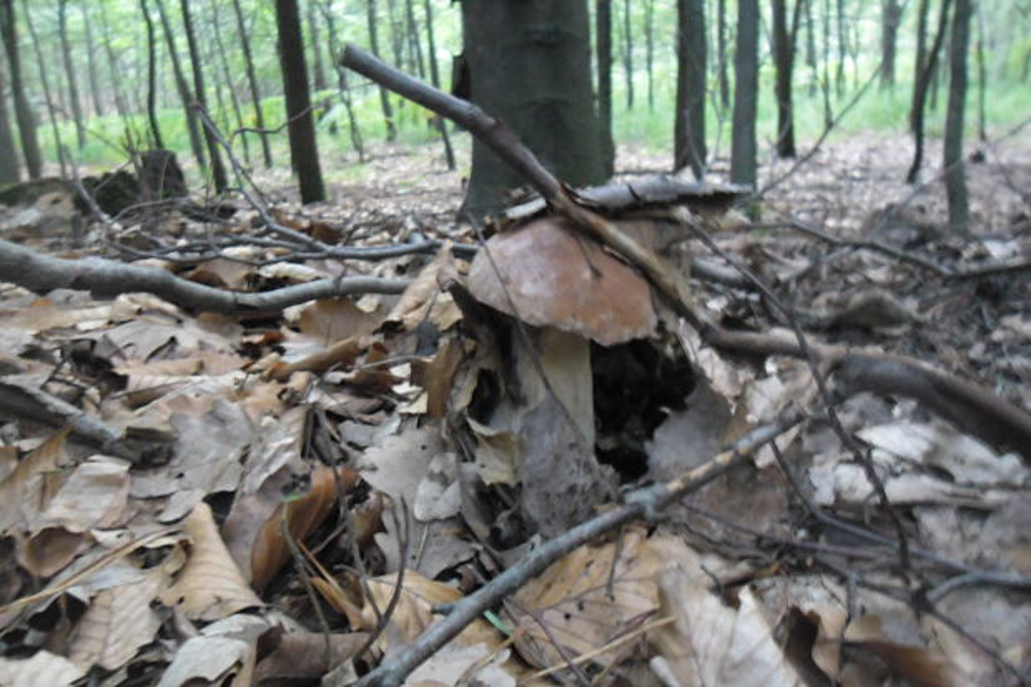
Prompt: In this picture, how far from the camera is the curled dry leaf at (296, 523)?
Response: 42.0 cm

Prompt: Say the depth of the dry brown leaf at (587, 601).
Response: 38.5 cm

Prompt: How far into the scene is the damaged mushroom at (557, 358), counting from the camera?
Response: 42.4 cm

Prompt: Say the depth of pixel (102, 556).
Response: 40.7 cm

Prompt: What's the depth to the brown mushroom cap at (562, 283)?
Response: 38.5 cm

Prompt: Please tell me the depth of pixel (509, 273) as seen from the camera.
Response: 39.0 cm

Prompt: In this picture, how far from the camera is pixel (537, 503)?
Response: 42.9 cm

